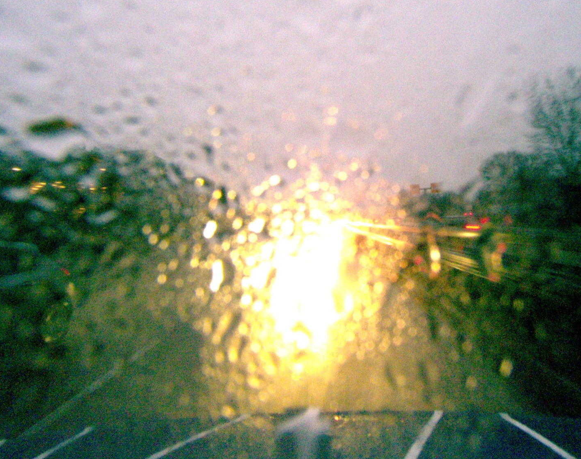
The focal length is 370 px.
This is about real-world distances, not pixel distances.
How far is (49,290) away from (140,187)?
43575 mm

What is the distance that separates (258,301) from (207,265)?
7766 millimetres

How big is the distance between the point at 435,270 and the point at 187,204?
6235cm

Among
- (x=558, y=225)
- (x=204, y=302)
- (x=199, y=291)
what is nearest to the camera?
(x=204, y=302)

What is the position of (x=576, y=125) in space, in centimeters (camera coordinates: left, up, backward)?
(-2750, 995, -3391)

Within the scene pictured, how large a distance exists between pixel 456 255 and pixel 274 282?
4.87 meters

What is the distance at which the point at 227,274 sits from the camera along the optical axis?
40.8 feet

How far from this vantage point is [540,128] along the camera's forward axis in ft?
111

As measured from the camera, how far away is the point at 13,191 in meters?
24.9

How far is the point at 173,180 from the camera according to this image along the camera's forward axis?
5217cm

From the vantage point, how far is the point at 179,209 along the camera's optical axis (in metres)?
59.6

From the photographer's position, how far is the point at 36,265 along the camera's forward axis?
527 centimetres

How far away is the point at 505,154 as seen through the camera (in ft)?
209

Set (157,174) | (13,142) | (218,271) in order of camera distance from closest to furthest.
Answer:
(218,271) → (13,142) → (157,174)

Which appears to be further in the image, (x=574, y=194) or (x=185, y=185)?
(x=185, y=185)

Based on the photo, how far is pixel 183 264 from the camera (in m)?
16.3

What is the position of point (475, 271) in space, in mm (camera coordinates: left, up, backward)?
(-3370, -762, -6571)

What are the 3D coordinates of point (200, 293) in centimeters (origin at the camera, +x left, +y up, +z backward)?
(216, -157, -928)

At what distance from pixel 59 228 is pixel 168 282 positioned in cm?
2397

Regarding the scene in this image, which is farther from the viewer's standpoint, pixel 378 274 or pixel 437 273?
pixel 378 274

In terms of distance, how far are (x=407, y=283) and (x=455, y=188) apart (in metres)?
66.4

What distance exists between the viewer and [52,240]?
27574 mm

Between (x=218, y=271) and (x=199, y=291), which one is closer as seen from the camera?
(x=199, y=291)
